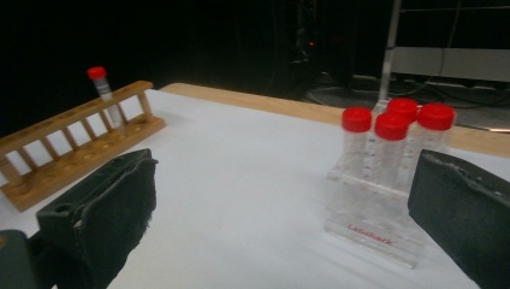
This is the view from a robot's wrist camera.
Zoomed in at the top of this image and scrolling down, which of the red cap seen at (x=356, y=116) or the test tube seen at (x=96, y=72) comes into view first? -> the test tube
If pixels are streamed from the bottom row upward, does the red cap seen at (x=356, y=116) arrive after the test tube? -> no
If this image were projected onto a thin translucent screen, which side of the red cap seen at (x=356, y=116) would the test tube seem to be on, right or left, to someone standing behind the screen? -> right
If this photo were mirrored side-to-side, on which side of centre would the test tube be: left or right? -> right
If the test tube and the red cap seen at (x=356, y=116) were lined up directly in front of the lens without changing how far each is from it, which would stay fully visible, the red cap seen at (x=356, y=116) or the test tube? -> the red cap
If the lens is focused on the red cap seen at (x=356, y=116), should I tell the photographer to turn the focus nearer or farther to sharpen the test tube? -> farther
